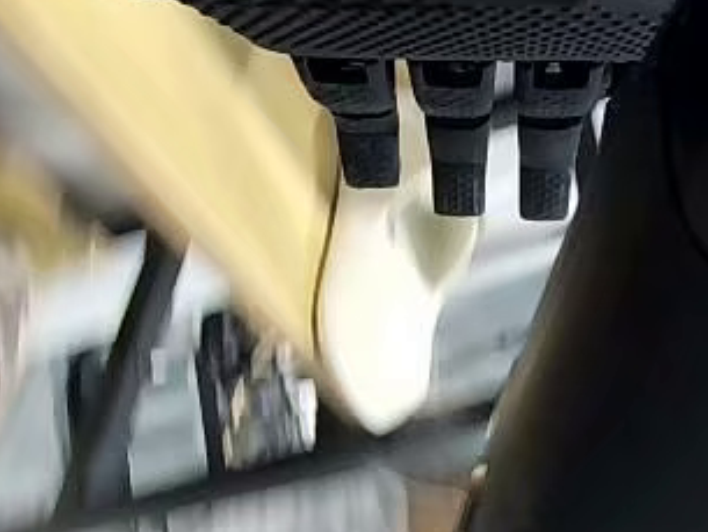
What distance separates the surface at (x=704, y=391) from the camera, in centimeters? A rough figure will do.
6 centimeters
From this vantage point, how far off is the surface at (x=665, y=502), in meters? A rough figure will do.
0.06 meters
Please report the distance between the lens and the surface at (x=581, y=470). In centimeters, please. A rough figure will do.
7 centimeters
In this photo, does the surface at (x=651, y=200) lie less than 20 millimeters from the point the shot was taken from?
No
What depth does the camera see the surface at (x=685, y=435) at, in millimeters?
59 millimeters
